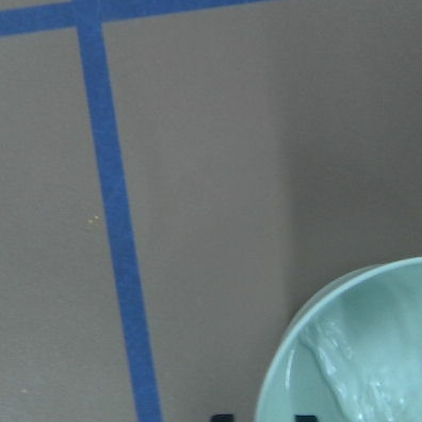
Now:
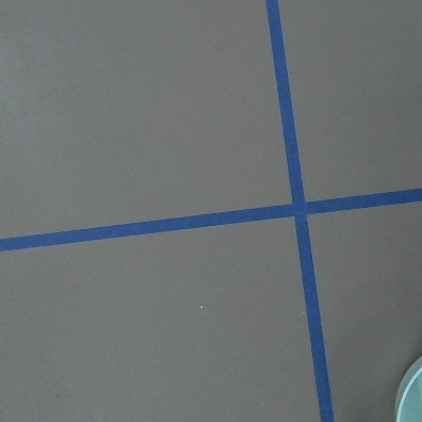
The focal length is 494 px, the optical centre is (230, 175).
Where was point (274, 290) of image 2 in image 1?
[40, 173]
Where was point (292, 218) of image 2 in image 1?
[73, 31]
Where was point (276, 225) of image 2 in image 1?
[41, 45]
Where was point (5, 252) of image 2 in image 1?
out of view
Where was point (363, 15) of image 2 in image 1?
out of view
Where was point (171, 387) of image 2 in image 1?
out of view
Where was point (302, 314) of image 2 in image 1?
[95, 218]
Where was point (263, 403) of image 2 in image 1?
[26, 385]
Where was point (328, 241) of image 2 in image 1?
[145, 74]
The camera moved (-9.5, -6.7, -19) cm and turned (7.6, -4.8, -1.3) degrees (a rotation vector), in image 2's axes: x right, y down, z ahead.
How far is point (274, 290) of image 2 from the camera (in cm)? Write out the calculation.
Same point in image 1: (40, 173)
Lens distortion: small
Corrected for the turn = (40, 173) rotated by (-7.6, 4.8, 1.3) degrees = (84, 234)
Parallax in x = 84 - 274 = -190 px
Pixels from centre = 84 - 230 = -146 px
Depth = (focal length * move right - pixels from centre * move ahead) / parallax = (494 * (-9.5) - (-146) * (-19)) / (-190) = (-4693 - 2774) / (-190) = -7467 / (-190) = 39.3 cm
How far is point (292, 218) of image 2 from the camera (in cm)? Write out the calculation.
Same point in image 1: (73, 31)
Lens distortion: small
Corrected for the turn = (73, 31) rotated by (-7.6, 4.8, 1.3) degrees = (124, 99)
Parallax in x = 124 - 292 = -168 px
Pixels from centre = 124 - 230 = -106 px
Depth = (focal length * move right - pixels from centre * move ahead) / parallax = (494 * (-9.5) - (-106) * (-19)) / (-168) = (-4693 - 2014) / (-168) = -6707 / (-168) = 39.9 cm
